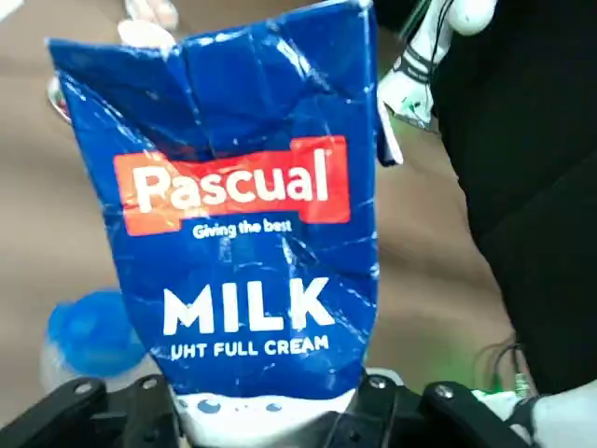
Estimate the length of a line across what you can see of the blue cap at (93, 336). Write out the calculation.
True size ≈ 5.7 cm
Opposite edges: (78, 300), (110, 376)
Size in pixels = √((110 − 78)² + (376 − 300)²) = 82 px
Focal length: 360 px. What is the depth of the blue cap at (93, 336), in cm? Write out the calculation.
Distance from the camera = focal length × true size / size in pixels = 360 × 5.7 / 82 = 25.0 cm
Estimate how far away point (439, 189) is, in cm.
103.1
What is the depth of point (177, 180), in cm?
7.4
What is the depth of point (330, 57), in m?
0.066
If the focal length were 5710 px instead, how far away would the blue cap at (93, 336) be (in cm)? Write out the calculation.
Distance from the camera = focal length × true size / size in pixels = 5710 × 5.7 / 82 = 396.9 cm
